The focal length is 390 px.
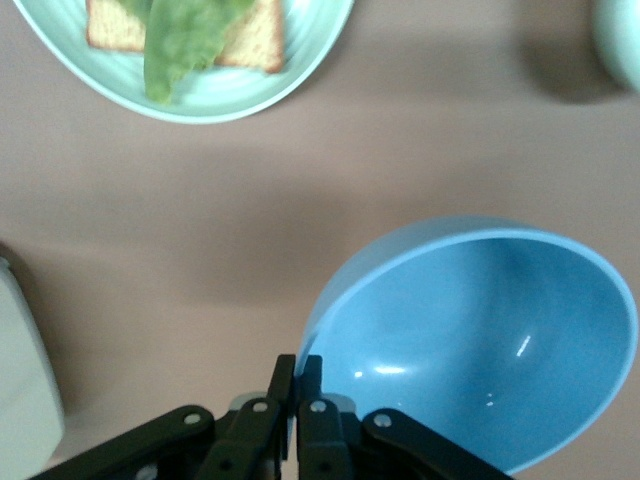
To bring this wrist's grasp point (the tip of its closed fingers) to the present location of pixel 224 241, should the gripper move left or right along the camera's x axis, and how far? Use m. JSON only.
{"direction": "left", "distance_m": 0.070}

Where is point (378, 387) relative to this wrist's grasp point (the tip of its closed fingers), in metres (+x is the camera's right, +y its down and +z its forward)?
(0.039, 0.011, 0.035)

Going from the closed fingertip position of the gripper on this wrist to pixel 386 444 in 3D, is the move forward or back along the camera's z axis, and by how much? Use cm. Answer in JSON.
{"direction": "back", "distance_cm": 6.2}

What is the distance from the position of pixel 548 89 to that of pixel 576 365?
0.19m

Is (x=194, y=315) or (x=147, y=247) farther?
(x=194, y=315)

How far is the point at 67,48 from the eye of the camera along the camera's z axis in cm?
23.2

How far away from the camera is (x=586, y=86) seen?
26.5 cm

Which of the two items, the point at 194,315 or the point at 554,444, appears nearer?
the point at 554,444

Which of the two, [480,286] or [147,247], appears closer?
[480,286]

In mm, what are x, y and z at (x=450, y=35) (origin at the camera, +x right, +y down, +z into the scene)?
(83, -135, 249)

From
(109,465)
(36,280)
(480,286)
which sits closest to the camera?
(109,465)

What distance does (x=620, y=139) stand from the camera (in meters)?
0.28

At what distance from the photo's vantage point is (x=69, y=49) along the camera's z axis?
23.2cm

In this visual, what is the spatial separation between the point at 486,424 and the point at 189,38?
0.837ft

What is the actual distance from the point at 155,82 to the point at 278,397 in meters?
0.20

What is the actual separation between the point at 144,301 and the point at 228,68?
0.21 m

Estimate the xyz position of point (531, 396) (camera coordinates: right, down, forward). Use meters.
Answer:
(0.098, 0.071, 0.180)

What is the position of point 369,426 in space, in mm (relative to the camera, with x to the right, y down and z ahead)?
(13, 51, 109)

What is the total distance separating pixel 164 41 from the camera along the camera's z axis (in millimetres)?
216

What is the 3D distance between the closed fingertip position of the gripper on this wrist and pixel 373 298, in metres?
0.06

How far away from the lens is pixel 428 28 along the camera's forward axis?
0.25 metres

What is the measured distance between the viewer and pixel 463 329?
197 millimetres

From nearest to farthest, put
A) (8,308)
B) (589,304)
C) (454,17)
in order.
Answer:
1. (589,304)
2. (454,17)
3. (8,308)

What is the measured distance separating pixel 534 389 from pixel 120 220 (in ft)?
0.99

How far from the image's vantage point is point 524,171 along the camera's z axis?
293mm

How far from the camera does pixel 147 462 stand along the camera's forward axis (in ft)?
0.31

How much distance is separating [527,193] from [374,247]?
21.4 centimetres
